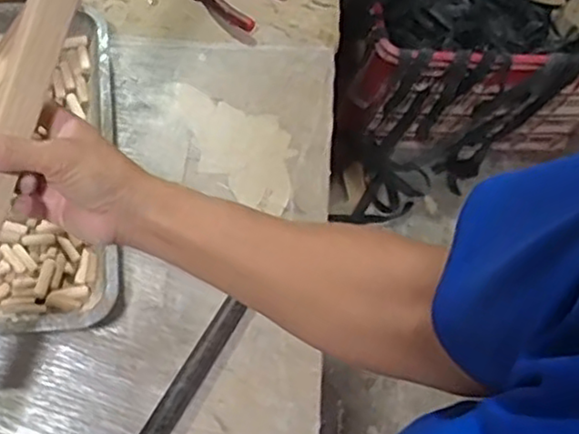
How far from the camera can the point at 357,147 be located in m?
1.72

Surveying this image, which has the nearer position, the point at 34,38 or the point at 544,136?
the point at 34,38

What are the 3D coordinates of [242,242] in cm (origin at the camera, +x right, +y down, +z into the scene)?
(-3.3, 1.8, 46.8)

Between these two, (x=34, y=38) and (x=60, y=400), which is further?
(x=60, y=400)

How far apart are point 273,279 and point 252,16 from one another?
1.551 ft

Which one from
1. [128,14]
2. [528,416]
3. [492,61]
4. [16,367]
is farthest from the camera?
[492,61]

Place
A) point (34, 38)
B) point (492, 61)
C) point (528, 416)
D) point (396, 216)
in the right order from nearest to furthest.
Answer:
point (528, 416)
point (34, 38)
point (492, 61)
point (396, 216)

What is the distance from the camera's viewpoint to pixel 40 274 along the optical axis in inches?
25.33

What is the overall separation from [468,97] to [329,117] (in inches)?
32.06

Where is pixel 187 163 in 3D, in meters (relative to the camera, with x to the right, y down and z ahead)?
(-0.116, -0.061, 0.755)

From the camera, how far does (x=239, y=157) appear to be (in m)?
0.77

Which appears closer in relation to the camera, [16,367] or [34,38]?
[34,38]

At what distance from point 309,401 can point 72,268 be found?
0.27 metres

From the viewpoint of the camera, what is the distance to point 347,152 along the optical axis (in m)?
1.74

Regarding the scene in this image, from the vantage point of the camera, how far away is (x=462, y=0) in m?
1.65

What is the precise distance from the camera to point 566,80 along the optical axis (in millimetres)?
1531

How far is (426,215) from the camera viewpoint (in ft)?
5.59

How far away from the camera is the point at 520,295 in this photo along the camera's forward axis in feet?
1.08

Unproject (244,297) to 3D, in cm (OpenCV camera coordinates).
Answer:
(-3.4, 5.8, 49.0)

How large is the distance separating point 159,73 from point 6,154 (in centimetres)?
36.3

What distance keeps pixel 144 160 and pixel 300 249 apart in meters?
0.34

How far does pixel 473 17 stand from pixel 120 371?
1.31 m

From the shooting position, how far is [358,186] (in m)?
1.64
